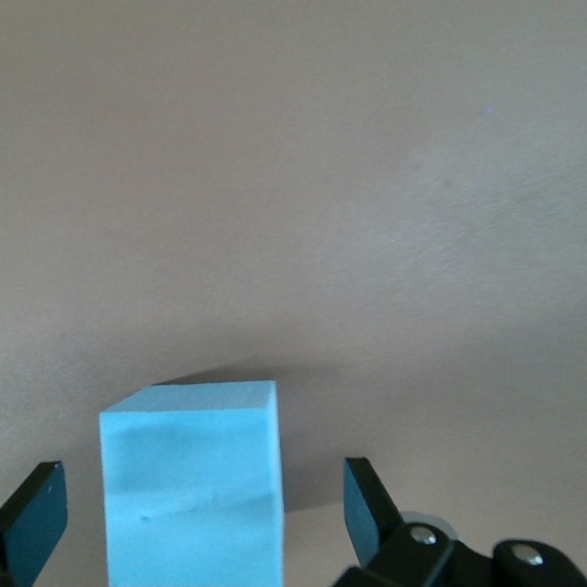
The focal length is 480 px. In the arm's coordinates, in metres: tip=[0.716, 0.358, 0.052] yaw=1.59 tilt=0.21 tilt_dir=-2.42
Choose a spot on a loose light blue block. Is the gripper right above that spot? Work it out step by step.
Loose light blue block: pixel (193, 483)
Spot straight below the gripper: (205, 467)
Gap right in the picture ≈ -0.002 m
Gap up in the picture ≈ -0.003 m
Picture right, in the arm's axes = (cos(yaw), sin(yaw)) = (cos(1.59), sin(1.59)) = (-0.019, 1.000)
Picture up, in the arm's axes = (-sin(yaw), cos(yaw)) = (-1.000, -0.019)
Move = gap right × picture right + gap up × picture up = -0.002 × (-0.019, 1.000) + (-0.003) × (-1.000, -0.019) = (0.003, -0.002) m
Target = tip + move = (0.716, 0.358) + (0.003, -0.002) = (0.719, 0.356) m
Distance to move = √(0.003² + (-0.002)²) = 0.004 m
Lined up (within 0.02 m)? 0.004 < 0.02, so yes
